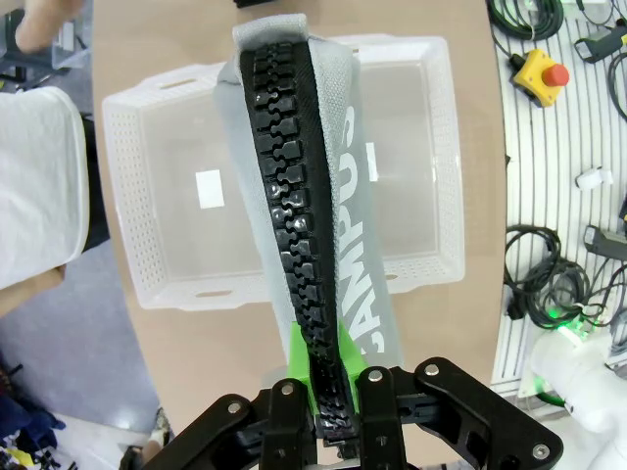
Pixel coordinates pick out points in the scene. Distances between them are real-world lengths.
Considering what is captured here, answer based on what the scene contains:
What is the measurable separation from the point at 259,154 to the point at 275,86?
0.93 inches

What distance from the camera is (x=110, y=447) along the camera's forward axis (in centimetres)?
183.4

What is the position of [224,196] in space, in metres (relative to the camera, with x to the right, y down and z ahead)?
(-0.123, -0.060, 0.473)

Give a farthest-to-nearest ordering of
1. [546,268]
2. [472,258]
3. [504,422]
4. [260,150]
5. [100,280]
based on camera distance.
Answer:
[100,280], [546,268], [472,258], [260,150], [504,422]

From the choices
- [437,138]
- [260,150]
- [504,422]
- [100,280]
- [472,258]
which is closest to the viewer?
[504,422]

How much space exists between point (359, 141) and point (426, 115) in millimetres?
334

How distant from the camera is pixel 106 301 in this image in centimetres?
152.9

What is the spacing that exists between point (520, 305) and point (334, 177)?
2.045ft

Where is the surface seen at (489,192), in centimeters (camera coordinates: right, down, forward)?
(23.9, -6.6, 44.7)

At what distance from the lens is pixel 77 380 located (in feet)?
5.651

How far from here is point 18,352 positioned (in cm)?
175.4

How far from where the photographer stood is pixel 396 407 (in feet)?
0.296

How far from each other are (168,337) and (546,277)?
69.1 cm

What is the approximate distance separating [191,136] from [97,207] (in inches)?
13.27

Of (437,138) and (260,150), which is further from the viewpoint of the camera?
(437,138)

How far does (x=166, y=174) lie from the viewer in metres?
0.471

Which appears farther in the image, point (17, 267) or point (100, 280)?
point (100, 280)

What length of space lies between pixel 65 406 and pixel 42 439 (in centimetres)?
50.6

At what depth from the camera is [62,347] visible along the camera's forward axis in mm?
1664

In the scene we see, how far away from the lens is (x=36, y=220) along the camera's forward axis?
462 mm

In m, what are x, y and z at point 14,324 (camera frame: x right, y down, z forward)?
(-1.973, 0.551, 1.681)

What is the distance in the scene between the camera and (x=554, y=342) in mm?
585

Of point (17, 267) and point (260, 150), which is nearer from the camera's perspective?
point (260, 150)
